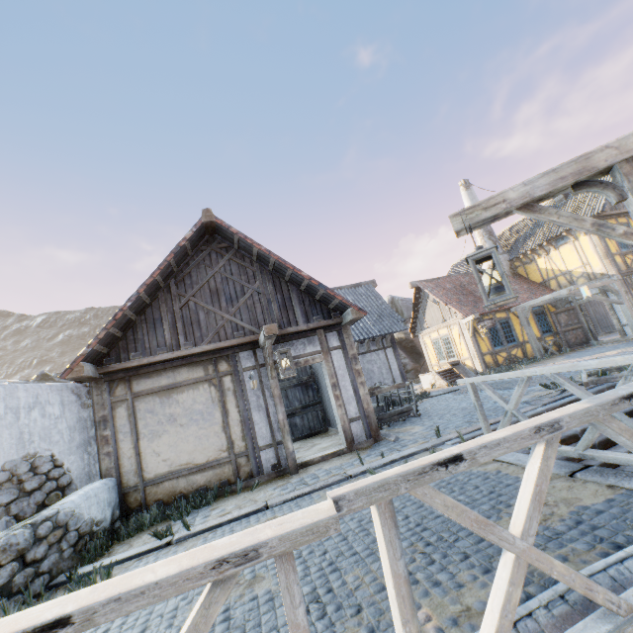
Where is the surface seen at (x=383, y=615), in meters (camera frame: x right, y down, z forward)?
(0.48, 2.14, 2.27)

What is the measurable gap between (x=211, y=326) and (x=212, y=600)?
6.31m

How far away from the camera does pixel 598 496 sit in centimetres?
302

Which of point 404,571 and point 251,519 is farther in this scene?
point 251,519

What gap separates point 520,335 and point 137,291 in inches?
687

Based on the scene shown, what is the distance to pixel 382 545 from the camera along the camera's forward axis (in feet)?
4.70

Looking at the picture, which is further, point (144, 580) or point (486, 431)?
point (486, 431)

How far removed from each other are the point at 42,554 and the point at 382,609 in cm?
470

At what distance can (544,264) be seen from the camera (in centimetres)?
1788

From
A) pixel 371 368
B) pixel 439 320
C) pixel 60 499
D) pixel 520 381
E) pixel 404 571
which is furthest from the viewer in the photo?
pixel 439 320

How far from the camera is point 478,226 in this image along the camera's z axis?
3.27m

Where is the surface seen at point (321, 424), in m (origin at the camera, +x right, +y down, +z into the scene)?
(0.19, 3.87, 11.30)

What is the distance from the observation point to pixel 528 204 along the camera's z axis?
3.02 m

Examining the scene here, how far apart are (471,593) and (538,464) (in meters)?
1.31

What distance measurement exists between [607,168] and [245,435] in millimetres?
7012

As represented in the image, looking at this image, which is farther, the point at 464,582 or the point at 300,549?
the point at 300,549

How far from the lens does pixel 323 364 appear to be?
308 inches

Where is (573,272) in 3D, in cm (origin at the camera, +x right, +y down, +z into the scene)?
(1341, -230, 1653)

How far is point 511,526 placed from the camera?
64.0 inches

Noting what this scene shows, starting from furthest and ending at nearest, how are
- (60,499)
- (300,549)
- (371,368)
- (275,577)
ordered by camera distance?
(371,368), (60,499), (300,549), (275,577)

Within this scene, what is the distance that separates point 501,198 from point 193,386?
6545 millimetres

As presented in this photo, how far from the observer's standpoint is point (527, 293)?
17.4 m

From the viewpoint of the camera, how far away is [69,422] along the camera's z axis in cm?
602
